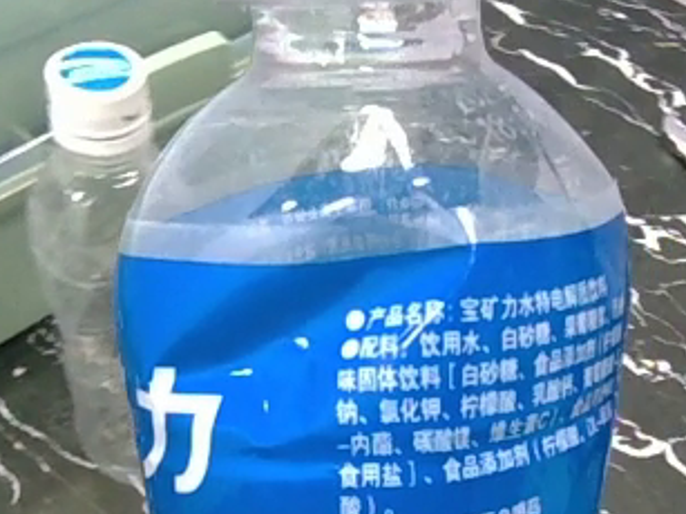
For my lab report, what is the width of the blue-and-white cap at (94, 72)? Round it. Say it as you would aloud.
three centimetres

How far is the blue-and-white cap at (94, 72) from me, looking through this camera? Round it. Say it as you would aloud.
thirty centimetres

